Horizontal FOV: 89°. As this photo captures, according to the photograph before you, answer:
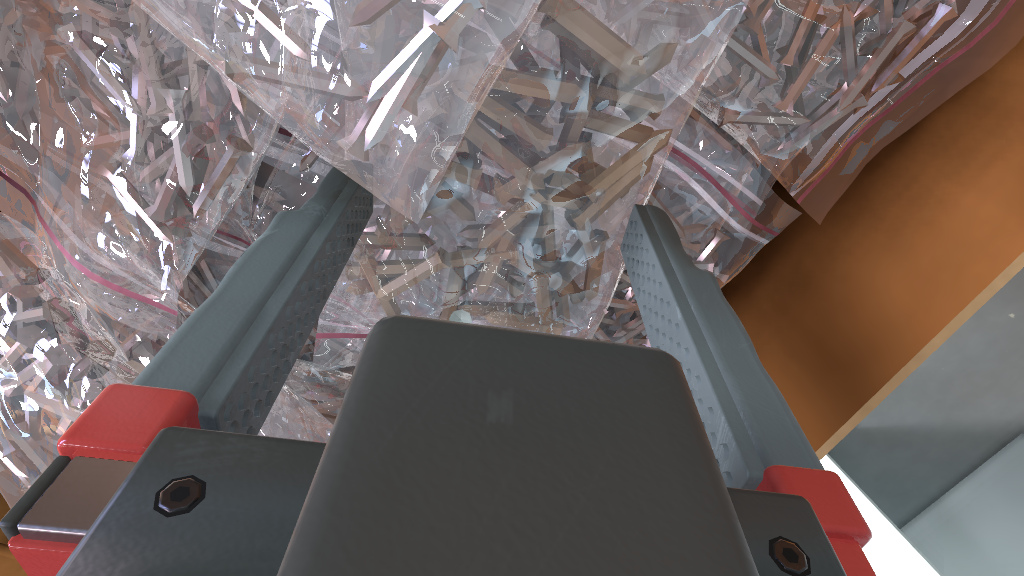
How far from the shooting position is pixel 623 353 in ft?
0.167

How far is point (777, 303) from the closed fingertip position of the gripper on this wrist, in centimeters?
13.2

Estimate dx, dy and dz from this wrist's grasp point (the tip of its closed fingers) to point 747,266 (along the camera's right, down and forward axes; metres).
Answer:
(0.115, 0.015, 0.082)

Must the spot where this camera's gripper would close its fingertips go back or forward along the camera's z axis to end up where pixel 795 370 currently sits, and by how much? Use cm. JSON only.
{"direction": "forward", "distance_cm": 3.2}

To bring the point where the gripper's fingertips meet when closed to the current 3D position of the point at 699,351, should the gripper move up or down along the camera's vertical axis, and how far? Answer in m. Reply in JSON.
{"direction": "down", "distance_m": 0.039}

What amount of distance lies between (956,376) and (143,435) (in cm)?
169.1

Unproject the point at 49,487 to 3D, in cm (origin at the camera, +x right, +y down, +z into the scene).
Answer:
(-5.5, 2.4, 6.2)

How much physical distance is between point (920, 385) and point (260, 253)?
1.625 metres

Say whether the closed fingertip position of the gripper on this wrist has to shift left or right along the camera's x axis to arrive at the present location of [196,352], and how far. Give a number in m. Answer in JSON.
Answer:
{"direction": "left", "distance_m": 0.048}

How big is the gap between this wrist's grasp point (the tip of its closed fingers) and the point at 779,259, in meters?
0.138

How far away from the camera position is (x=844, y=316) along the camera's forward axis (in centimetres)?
18.9

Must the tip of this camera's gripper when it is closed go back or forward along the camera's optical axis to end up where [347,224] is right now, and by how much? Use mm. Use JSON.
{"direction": "back", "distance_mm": 30}

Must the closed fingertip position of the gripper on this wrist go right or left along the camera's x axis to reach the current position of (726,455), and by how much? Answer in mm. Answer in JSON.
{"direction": "right", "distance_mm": 40}

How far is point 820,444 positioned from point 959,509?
176.5 centimetres

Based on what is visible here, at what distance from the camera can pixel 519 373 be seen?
46mm

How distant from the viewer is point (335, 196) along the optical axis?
0.136 m

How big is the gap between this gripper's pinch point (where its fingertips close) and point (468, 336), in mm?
121

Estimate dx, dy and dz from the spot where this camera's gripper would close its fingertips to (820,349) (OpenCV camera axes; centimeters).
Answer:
(11.6, 4.8, 2.6)

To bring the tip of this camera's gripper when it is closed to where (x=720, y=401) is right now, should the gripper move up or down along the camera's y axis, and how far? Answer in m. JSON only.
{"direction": "down", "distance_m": 0.046}

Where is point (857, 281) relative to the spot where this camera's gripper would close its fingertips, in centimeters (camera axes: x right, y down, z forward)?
(12.9, 2.3, 2.3)
